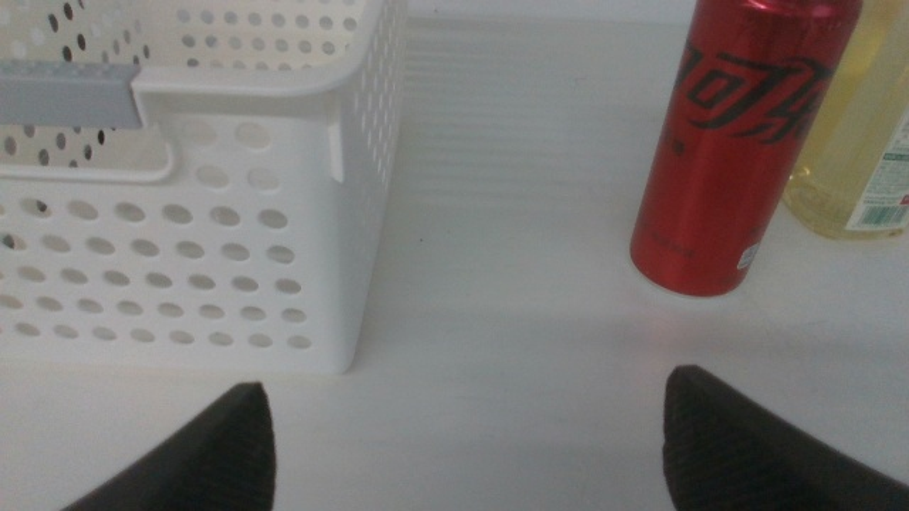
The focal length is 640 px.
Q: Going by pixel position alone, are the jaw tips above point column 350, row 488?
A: Yep.
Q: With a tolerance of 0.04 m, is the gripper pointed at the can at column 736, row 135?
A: Nope.
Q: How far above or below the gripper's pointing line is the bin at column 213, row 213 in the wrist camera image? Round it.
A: Up: 0.01 m.
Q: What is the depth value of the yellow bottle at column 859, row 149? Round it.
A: Roughly 0.32 m.
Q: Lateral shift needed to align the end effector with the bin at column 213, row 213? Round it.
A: Left: 0.08 m.
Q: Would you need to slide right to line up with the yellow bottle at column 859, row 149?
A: Yep.
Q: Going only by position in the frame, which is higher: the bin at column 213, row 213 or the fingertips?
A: The bin at column 213, row 213.
